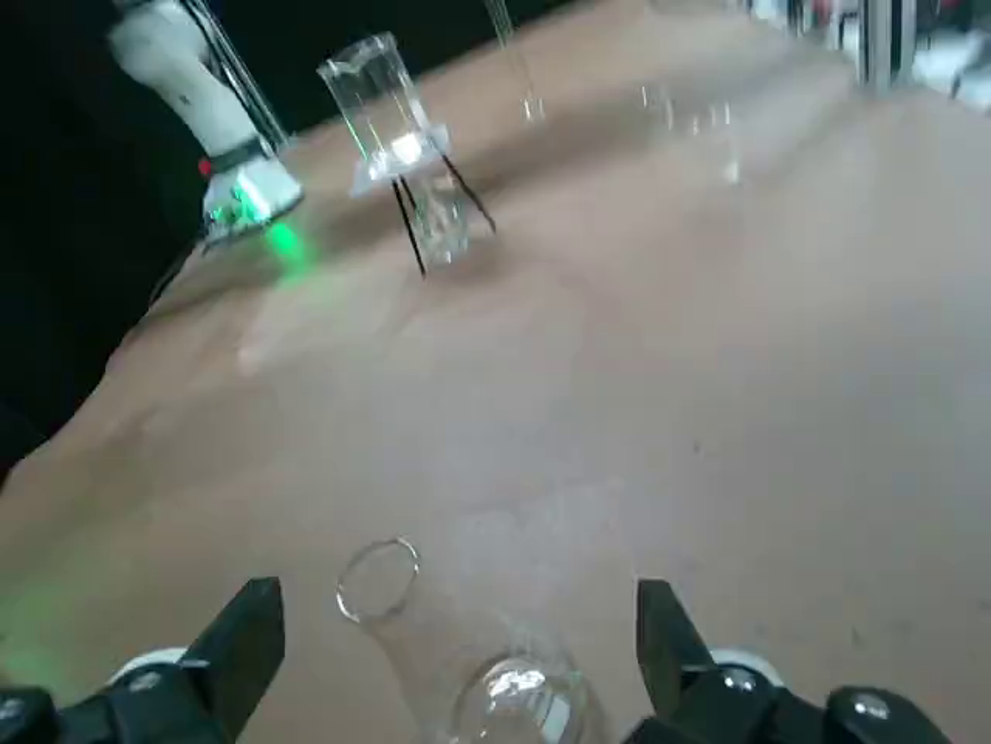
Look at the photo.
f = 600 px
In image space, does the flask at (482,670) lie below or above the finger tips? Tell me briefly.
In the frame, the flask at (482,670) is below the finger tips.

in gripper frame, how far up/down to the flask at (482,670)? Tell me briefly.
It's 137 millimetres down.

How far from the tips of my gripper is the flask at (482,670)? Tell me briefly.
Around 221 millimetres, I'd say.

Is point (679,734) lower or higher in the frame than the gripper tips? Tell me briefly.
Point (679,734) is lower in the frame.

